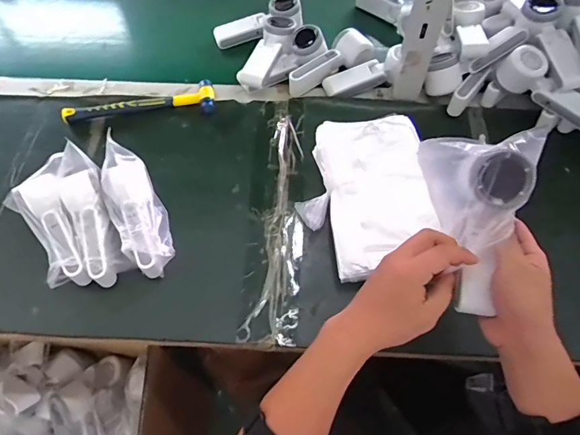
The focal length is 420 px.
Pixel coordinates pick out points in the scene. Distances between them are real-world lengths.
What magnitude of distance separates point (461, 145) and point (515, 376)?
22.6 cm

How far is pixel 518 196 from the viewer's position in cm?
39.8

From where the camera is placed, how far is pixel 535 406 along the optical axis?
382mm

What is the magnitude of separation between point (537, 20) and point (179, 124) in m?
0.577

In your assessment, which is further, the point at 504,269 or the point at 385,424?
the point at 385,424

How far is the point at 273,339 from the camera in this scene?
20.19 inches

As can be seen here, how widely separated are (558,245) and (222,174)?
18.83 inches

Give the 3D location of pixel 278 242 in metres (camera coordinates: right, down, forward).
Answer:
(-0.016, 0.034, 0.573)

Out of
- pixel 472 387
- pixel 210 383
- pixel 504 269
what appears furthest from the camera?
pixel 210 383

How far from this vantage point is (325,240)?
1.879 feet

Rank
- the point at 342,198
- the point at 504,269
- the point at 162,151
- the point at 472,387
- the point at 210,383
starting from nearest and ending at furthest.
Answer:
the point at 504,269
the point at 472,387
the point at 342,198
the point at 162,151
the point at 210,383

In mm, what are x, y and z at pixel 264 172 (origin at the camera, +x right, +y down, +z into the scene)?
(-39, -70, 640)

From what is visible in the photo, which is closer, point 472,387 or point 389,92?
point 472,387

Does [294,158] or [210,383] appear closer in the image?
[294,158]

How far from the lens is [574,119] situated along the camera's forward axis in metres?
0.615

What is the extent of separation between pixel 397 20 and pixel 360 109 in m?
0.255

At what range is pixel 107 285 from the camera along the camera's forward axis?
546mm

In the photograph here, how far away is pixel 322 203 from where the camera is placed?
0.577m

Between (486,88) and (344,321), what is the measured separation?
49.6 cm

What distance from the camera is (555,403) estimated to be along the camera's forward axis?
0.375 m

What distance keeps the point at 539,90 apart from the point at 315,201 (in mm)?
387

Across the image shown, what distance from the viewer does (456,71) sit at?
2.156ft

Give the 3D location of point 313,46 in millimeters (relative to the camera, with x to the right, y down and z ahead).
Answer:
(40, -295, 721)
